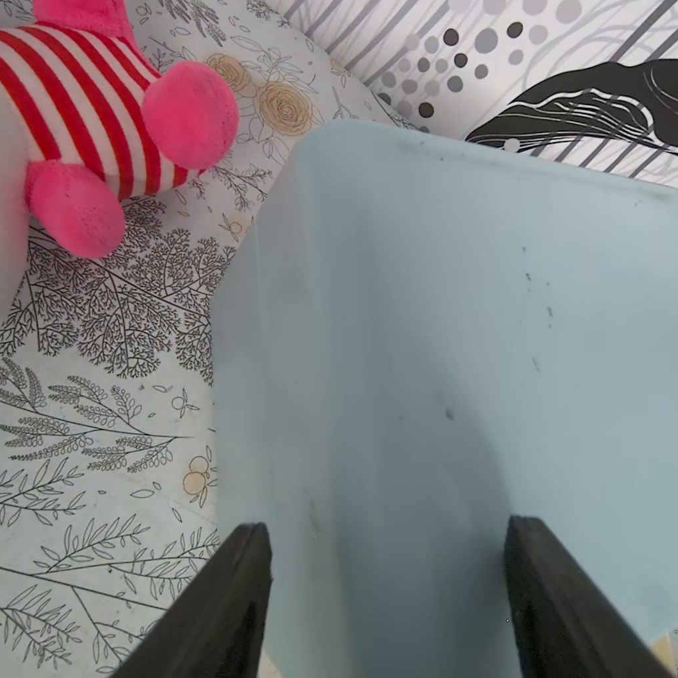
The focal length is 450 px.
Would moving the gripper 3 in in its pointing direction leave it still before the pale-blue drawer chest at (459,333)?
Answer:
no
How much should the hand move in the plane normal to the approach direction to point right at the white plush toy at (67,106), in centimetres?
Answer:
The alignment correction needed for the white plush toy at (67,106) in the gripper's frame is 12.3 cm left and 6.8 cm up.
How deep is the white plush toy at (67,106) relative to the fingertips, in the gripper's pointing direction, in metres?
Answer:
0.124 m in the pointing direction.
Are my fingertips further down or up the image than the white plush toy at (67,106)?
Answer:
The fingertips are further down in the image.
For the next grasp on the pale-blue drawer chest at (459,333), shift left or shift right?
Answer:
Hmm, right.
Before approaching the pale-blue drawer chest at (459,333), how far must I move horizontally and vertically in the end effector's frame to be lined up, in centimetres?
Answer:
The alignment correction needed for the pale-blue drawer chest at (459,333) in the gripper frame is 1.9 cm right and 2.9 cm up.
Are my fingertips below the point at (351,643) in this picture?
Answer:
No.
